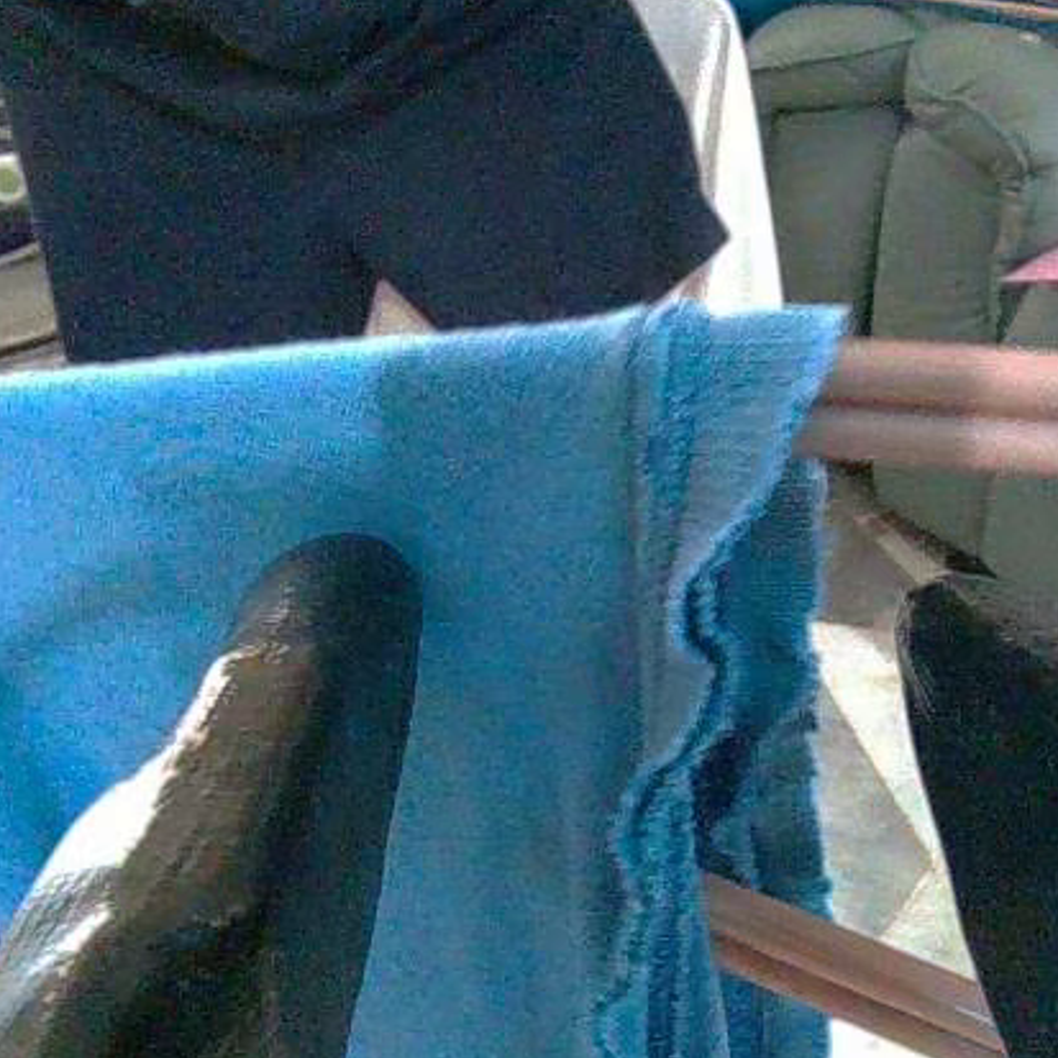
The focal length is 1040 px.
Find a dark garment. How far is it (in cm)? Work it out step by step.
Position in the image: (275, 119)
Edge pixels: (20, 146), (670, 86)
Span in the image = sqrt((670 - 20)^2 + (146 - 86)^2) = 653 px
Actual span ≈ 42.4 cm
Distance from the camera = focal length * actual span / span in the image = 1040 * 42.4 / 653 = 67.5 cm
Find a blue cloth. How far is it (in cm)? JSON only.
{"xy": [590, 488], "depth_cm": 9.3}
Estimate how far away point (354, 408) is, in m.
0.10
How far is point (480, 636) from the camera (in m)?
0.10
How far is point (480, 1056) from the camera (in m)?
0.13
